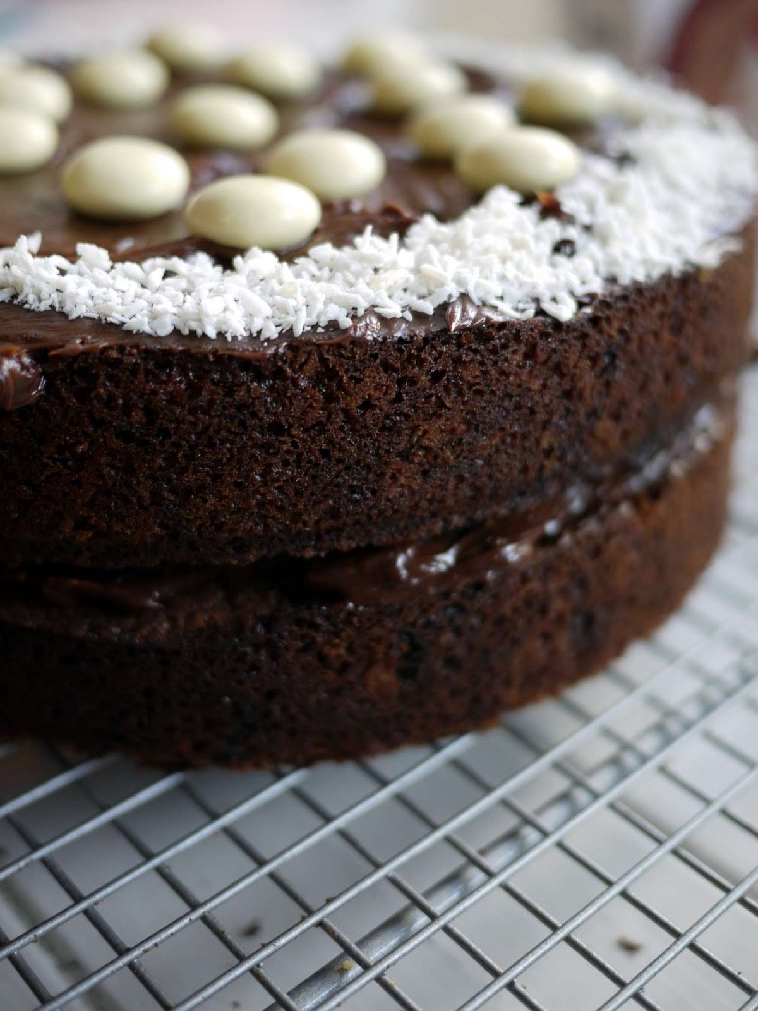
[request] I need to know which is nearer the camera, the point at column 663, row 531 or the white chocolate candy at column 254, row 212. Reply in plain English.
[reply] Between the white chocolate candy at column 254, row 212 and the point at column 663, row 531, the nearer to the camera turns out to be the white chocolate candy at column 254, row 212.
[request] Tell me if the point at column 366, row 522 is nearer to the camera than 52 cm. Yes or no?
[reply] Yes
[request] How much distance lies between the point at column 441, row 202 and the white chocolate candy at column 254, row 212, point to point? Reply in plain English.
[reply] The white chocolate candy at column 254, row 212 lies at a distance from the point at column 441, row 202 of about 4.2 cm.
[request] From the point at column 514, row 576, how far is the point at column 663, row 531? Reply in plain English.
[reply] The actual distance between the point at column 514, row 576 and the point at column 663, row 531 is close to 3.9 cm.
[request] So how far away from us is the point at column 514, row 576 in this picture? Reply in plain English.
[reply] The depth of the point at column 514, row 576 is 27.8 cm.
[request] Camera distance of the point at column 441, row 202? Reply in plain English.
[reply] The depth at the point at column 441, row 202 is 29.0 cm.
